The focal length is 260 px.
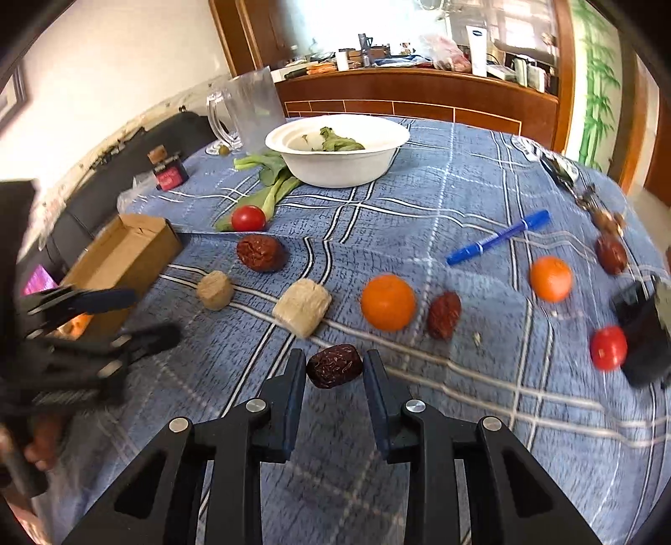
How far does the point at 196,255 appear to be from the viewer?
233mm

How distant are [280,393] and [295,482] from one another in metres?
0.064

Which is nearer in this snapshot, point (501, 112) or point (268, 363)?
point (268, 363)

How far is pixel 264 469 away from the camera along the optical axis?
0.109 metres

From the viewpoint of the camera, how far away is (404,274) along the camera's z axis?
0.530 ft

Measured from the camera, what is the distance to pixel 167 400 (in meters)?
0.140

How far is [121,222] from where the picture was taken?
308mm

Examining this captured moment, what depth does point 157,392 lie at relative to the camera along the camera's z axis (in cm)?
14.5

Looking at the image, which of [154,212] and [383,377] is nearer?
[383,377]

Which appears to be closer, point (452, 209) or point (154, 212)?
point (452, 209)

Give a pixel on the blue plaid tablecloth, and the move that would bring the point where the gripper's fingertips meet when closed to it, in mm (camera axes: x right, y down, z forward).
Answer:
[440,197], offset (103, -124, 90)

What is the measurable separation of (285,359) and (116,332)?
0.195 metres

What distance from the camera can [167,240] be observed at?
8.93 inches

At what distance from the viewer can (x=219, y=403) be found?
5.38 inches

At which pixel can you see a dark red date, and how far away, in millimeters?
(334, 366), 117 millimeters

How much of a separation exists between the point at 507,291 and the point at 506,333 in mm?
26

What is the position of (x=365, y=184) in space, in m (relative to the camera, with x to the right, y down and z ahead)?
(0.035, -0.107, 0.248)

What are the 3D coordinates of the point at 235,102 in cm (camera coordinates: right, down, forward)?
(-13.8, -26.9, 28.0)

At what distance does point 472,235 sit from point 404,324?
0.347 ft

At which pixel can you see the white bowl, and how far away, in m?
(336, 168), 0.218 m
